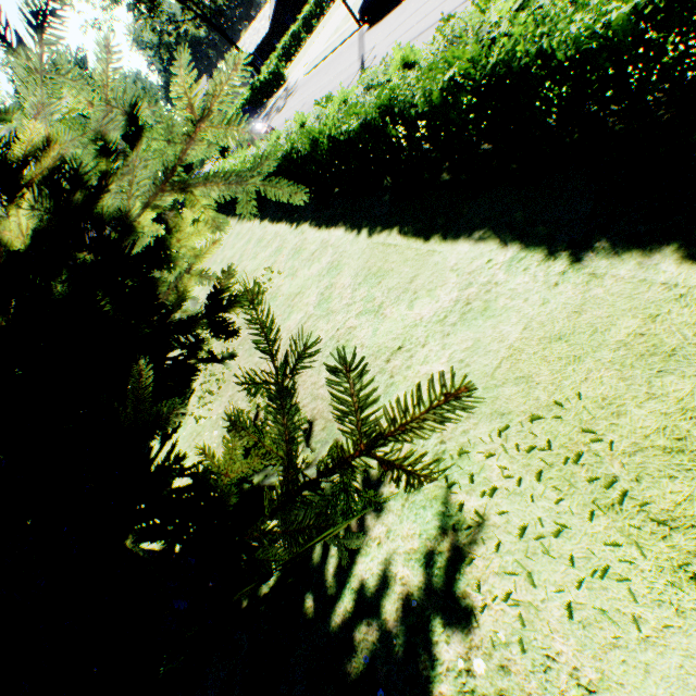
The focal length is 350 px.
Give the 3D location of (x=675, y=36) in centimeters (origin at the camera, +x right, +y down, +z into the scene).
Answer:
(248, -236, 264)

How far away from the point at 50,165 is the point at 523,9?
16.0 feet

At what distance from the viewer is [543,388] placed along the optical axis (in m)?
3.23

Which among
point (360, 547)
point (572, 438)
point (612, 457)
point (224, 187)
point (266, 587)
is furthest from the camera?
point (266, 587)

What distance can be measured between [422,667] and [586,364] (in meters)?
2.87

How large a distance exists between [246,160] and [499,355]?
13.6 metres

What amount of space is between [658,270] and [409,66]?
15.2ft

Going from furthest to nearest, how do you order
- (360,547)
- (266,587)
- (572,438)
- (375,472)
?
(266,587) > (375,472) > (360,547) > (572,438)

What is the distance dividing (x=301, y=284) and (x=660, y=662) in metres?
7.67

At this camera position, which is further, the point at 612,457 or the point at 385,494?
the point at 385,494

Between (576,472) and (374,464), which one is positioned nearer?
(576,472)

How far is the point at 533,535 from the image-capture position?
8.95 ft

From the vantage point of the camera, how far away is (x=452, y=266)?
4902 millimetres

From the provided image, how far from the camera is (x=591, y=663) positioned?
219 centimetres

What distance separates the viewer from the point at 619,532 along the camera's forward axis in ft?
7.72

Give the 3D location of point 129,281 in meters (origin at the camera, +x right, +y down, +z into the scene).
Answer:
(-2.07, -0.64, 3.30)

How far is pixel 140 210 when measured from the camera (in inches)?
126

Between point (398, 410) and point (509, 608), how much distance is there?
8.15ft

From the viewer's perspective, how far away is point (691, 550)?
2.14m

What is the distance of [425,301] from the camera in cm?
494

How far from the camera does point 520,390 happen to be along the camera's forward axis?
3365 mm

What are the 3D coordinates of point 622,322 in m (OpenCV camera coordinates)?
(2.40, -0.22, 3.04)

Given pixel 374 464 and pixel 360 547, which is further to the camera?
pixel 374 464
